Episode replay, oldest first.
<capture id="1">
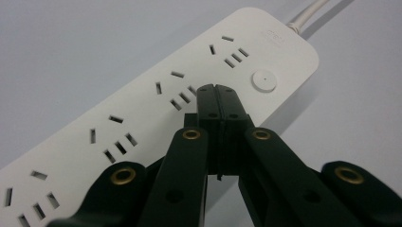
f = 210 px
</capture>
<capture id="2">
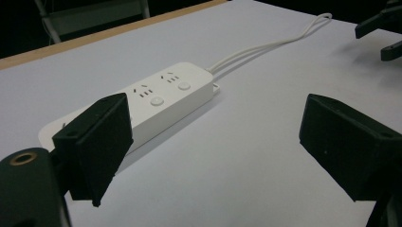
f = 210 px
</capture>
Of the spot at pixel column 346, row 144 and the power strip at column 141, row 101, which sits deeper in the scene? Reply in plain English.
I think the power strip at column 141, row 101.

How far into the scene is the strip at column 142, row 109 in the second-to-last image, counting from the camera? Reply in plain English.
Its depth is about 11.0 centimetres.

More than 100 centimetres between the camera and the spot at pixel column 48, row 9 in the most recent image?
Yes.

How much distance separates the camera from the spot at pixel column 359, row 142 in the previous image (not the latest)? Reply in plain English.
Approximately 14.3 centimetres.

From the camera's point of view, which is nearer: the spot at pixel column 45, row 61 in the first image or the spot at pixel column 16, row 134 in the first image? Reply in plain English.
The spot at pixel column 16, row 134 in the first image is closer.

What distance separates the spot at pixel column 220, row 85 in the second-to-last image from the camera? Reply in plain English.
11.7 centimetres.

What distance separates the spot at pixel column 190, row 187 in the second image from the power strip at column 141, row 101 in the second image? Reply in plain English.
Somewhere around 11.1 centimetres.

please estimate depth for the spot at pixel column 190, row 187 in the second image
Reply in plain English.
Depth: 19.3 centimetres.

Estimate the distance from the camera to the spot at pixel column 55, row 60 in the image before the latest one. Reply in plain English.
The depth is 15.9 centimetres.

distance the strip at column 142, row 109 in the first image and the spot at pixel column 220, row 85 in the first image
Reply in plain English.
Roughly 4.5 centimetres.

